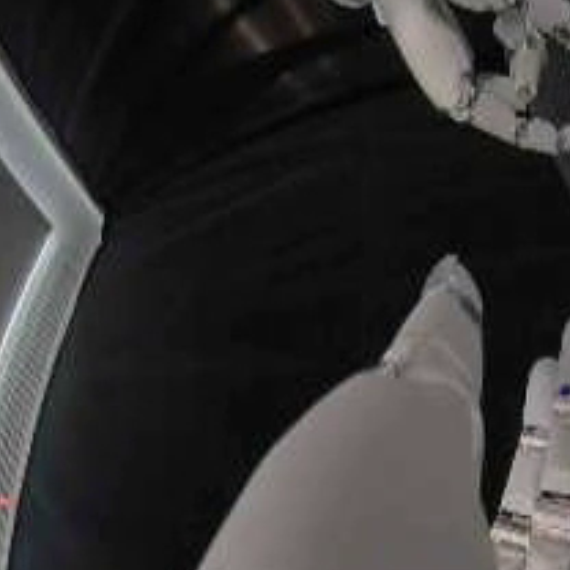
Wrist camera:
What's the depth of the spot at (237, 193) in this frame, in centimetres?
Roughly 146.4 centimetres.

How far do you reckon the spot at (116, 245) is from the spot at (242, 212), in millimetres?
Roughly 720 millimetres.

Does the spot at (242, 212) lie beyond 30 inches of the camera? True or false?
True.

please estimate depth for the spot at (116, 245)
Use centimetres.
Roughly 172.5 centimetres.

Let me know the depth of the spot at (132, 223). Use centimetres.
Roughly 176.5 centimetres.

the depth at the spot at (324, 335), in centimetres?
Roughly 87.6 centimetres.

